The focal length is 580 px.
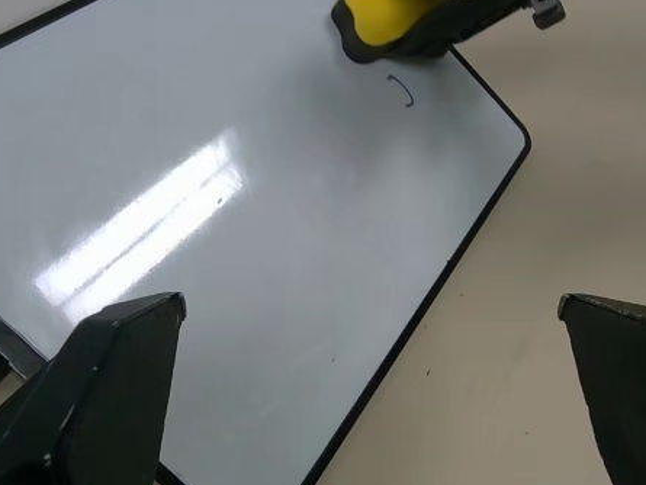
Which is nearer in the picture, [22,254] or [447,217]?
[22,254]

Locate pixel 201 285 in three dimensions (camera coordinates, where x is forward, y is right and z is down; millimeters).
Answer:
(215, -46, 16)

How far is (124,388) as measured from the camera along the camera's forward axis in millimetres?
74

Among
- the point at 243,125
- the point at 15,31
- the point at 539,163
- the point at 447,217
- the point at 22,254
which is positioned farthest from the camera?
the point at 539,163

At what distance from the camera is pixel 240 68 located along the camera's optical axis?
25.8 cm

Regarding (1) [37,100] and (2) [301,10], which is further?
(2) [301,10]

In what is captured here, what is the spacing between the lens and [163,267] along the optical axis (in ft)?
0.689

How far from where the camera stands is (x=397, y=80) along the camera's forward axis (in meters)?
0.300

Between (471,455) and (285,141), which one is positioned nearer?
(471,455)

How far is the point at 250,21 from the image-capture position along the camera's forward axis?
270mm

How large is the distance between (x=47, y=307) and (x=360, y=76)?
185mm

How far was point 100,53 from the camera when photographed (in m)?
0.226

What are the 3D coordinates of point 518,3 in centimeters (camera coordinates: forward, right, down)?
(27.7, 9.4, -11.5)

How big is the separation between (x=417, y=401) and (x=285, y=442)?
0.059m

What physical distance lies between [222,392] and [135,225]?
0.225 feet

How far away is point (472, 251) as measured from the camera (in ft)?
0.950

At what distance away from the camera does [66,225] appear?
0.651 feet

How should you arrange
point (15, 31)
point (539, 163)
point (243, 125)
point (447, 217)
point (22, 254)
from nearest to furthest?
point (22, 254) < point (15, 31) < point (243, 125) < point (447, 217) < point (539, 163)

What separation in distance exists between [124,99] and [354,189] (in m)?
0.105

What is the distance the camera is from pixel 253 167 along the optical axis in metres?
0.243

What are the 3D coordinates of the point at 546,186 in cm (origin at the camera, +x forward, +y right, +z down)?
(31.7, 12.4, -3.1)

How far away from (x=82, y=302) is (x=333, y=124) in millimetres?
140

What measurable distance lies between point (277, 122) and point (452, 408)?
0.143 metres
